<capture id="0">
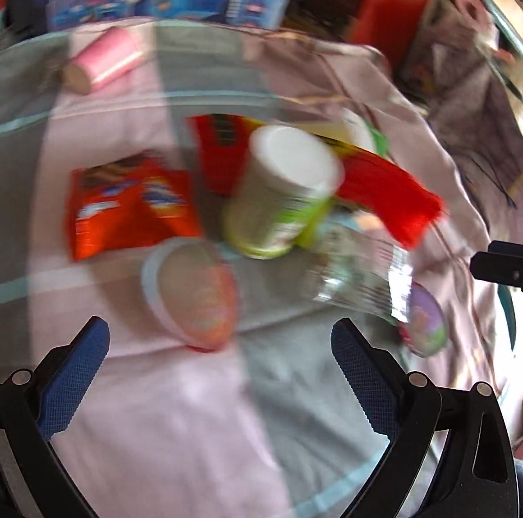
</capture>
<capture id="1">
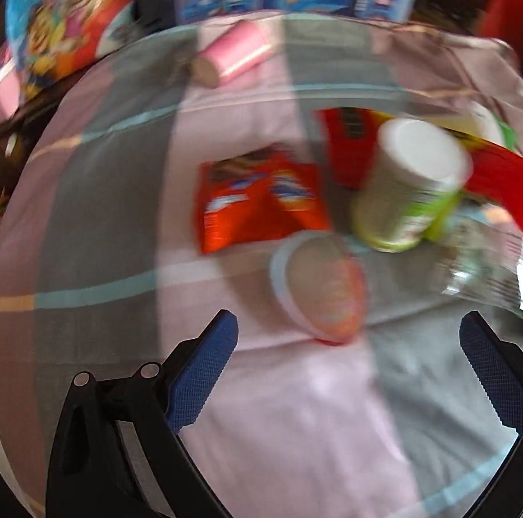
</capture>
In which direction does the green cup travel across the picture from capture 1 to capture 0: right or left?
Left
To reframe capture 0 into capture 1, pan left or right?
Left
